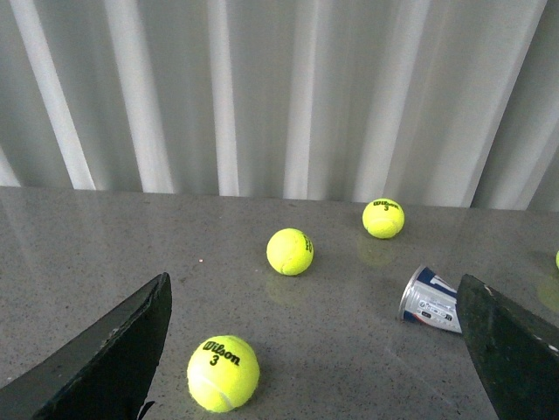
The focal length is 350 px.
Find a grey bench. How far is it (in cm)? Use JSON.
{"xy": [105, 236], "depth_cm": 56.7}
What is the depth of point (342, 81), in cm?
59.5
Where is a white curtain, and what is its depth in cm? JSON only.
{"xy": [262, 87], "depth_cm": 60.5}
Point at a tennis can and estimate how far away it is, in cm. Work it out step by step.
Position in the image: (430, 300)
Opposite edges: (428, 325), (440, 277)
Span in pixels = √((440 - 428)² + (325 - 277)²) = 49 px
Physical span ≈ 5.9 cm
Distance = focal length · physical span / span in pixels = 350 · 5.9 / 49 = 42.1 cm
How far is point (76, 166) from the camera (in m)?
0.68
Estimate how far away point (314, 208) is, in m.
0.68
